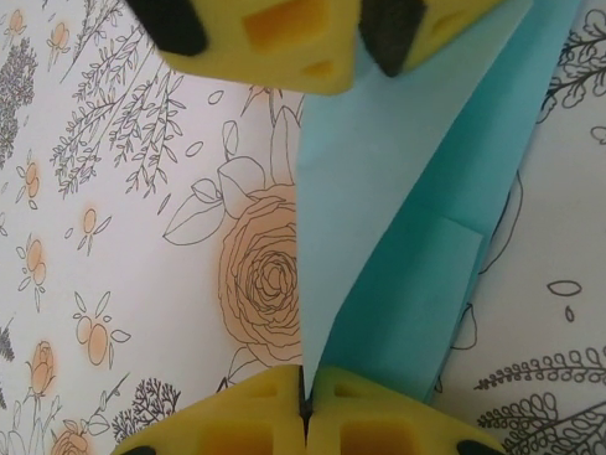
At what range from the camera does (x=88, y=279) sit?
0.534 ft

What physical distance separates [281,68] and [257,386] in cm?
5.1

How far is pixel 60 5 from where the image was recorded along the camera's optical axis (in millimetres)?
207

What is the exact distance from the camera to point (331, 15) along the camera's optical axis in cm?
6.1

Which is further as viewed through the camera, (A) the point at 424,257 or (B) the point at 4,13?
(B) the point at 4,13

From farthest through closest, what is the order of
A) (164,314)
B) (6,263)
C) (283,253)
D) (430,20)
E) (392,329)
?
1. (6,263)
2. (164,314)
3. (283,253)
4. (392,329)
5. (430,20)

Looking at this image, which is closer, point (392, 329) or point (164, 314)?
point (392, 329)

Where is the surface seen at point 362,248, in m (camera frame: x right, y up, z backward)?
(0.011, -0.004, -0.090)

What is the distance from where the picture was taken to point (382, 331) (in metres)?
0.091

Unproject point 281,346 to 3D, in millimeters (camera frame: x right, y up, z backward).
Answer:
(-5, -26, -108)

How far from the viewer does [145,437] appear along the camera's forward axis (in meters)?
0.066

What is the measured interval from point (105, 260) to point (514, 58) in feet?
0.434

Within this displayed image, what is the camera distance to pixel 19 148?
21.5 centimetres

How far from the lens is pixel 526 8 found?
0.251 ft

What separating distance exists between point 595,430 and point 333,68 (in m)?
0.066

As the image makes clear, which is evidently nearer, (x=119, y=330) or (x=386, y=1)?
(x=386, y=1)

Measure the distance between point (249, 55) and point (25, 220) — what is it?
17.8cm

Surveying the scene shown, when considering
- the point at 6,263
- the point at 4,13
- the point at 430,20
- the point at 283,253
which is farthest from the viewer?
the point at 4,13

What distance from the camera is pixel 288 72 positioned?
7.0 cm

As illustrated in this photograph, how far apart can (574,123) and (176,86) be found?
0.110 m

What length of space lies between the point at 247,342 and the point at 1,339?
0.469 feet

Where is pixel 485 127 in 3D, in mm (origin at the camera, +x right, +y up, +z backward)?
(32, 17, -84)

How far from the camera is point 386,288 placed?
9.2 centimetres
